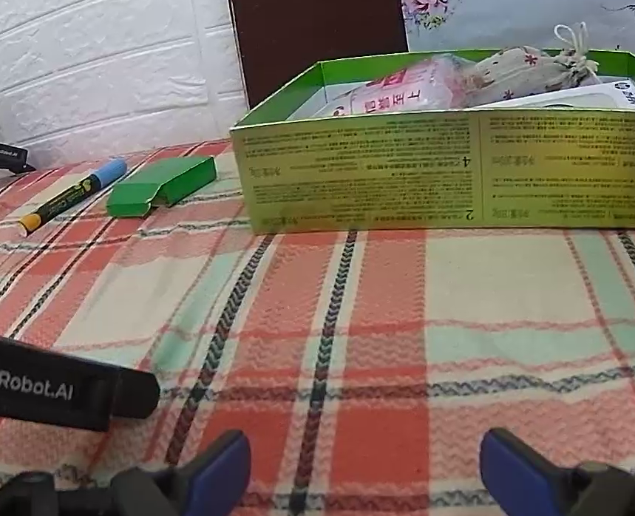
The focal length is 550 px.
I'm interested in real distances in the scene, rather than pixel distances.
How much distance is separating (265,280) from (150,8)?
0.42 metres

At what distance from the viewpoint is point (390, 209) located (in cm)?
30.3

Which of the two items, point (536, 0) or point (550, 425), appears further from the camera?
point (536, 0)

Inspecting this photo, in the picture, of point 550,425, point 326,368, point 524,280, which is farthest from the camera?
point 524,280

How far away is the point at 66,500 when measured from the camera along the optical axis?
0.08 m

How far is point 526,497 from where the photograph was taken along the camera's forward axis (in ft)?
0.32

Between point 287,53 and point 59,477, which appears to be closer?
point 59,477

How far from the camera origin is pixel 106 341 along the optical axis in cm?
26.2

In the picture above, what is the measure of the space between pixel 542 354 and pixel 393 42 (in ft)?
1.25

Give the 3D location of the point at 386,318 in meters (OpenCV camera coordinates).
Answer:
(0.030, 0.026, 0.236)

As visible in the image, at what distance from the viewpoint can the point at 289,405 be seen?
20.0 centimetres

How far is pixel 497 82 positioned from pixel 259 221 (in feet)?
0.64

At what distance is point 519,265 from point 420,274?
49 mm

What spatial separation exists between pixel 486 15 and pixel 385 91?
21.4cm

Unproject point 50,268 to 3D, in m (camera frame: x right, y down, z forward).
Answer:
(-0.187, 0.004, 0.355)

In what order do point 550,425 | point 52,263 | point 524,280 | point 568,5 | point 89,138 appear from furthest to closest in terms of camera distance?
point 89,138 → point 568,5 → point 52,263 → point 524,280 → point 550,425

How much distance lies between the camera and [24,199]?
51.2 cm

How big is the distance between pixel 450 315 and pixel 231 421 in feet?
0.34

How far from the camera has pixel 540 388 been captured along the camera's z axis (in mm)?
183

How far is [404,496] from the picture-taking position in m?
0.16

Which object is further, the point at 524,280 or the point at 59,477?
the point at 524,280

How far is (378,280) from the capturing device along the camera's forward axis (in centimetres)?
26.6

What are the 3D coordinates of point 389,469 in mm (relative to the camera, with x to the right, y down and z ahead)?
(22, 68, 167)
